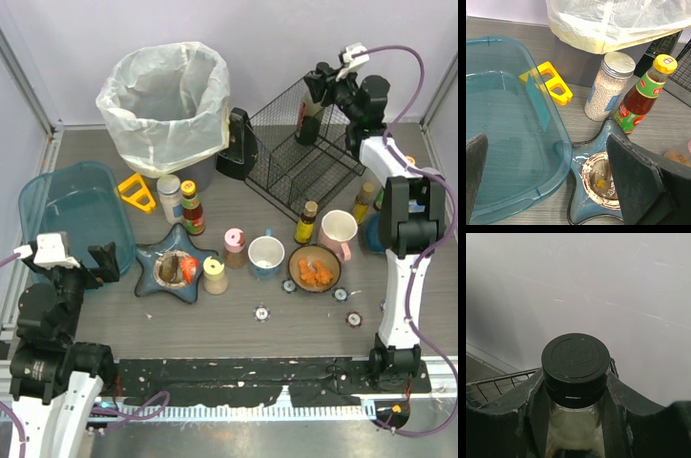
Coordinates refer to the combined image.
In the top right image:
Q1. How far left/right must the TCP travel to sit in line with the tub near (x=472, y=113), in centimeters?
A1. 16.9 centimeters to the left

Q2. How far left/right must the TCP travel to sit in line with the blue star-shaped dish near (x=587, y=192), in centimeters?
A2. 6.1 centimeters to the right

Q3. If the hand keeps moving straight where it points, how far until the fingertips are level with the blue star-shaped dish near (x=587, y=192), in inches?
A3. 1.5 inches

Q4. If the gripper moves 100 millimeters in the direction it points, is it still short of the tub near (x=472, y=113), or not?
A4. yes

